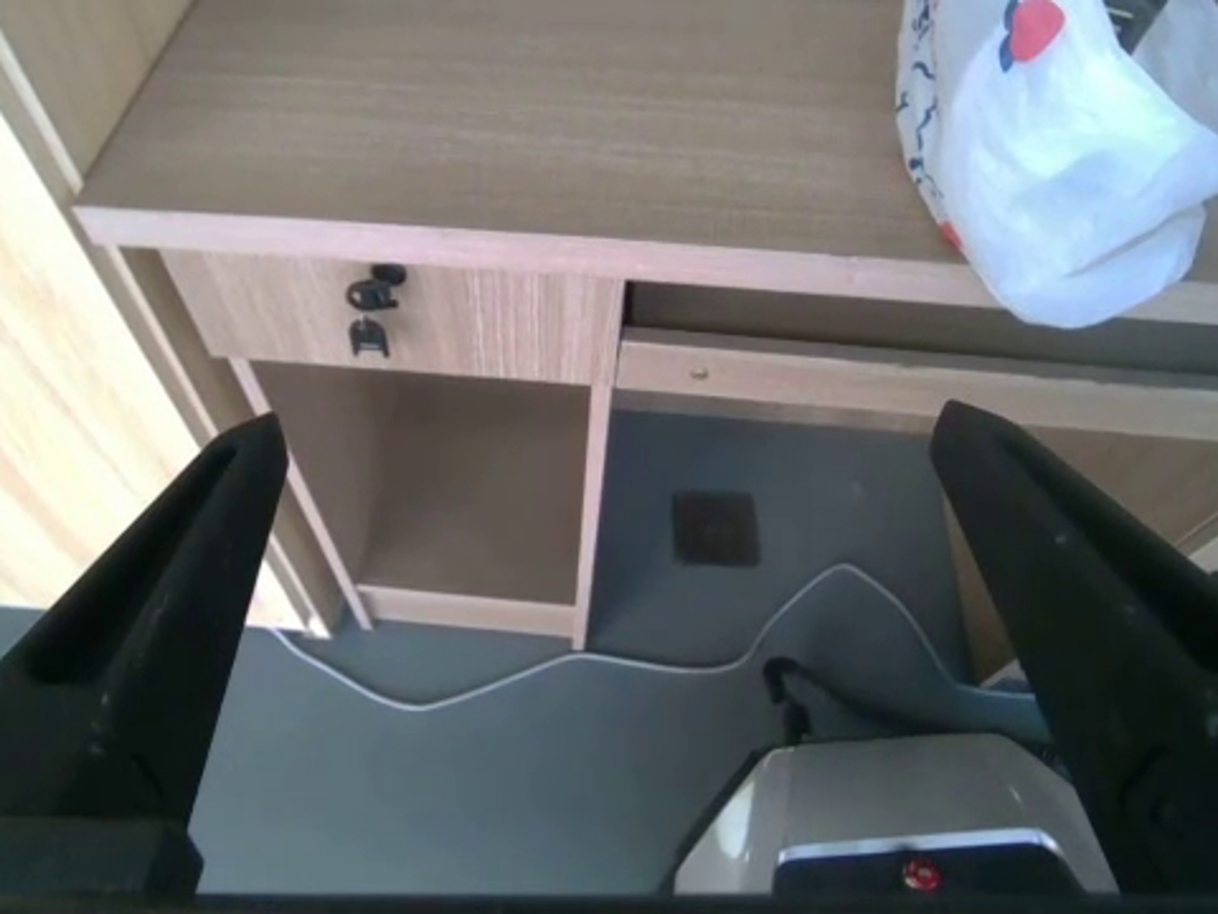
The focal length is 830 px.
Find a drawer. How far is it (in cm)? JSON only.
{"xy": [480, 321], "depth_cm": 51.3}
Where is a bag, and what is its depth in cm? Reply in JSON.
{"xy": [1077, 138], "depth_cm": 33.8}
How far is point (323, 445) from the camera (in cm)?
77.5
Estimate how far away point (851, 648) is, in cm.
99.8
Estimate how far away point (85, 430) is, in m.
0.63
